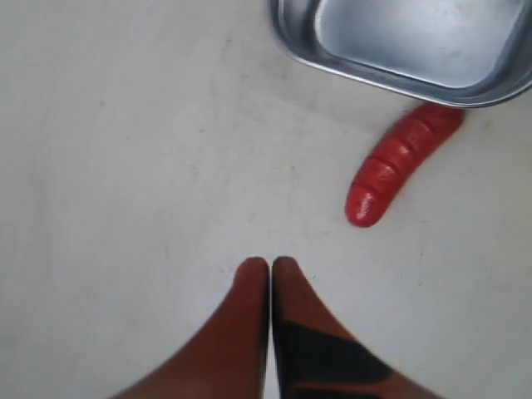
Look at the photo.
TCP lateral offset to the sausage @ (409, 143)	Right: 8.2 centimeters.
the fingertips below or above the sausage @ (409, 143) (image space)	Below.
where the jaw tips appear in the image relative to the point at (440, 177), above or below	Below.
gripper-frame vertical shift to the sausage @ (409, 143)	Up: 0.9 centimeters.
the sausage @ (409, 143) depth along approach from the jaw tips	12.9 centimeters.
